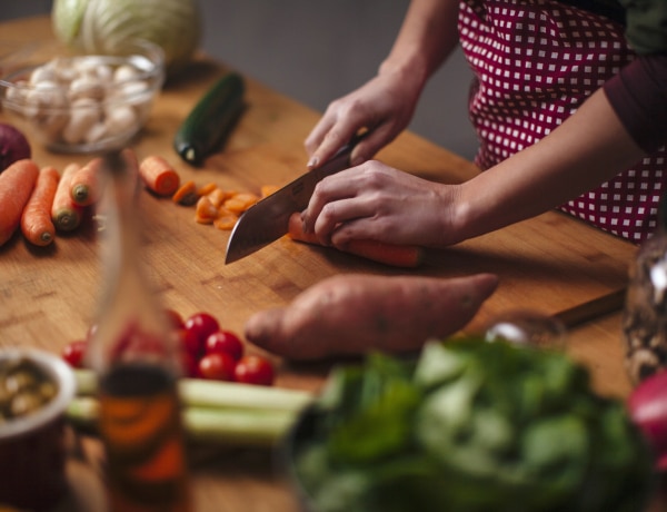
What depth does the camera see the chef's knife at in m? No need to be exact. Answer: 1.2 m.
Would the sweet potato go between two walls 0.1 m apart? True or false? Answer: True.
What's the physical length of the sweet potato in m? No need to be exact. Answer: 0.2 m.
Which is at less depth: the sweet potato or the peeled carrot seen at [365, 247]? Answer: The sweet potato.
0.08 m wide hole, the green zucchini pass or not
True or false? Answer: True.
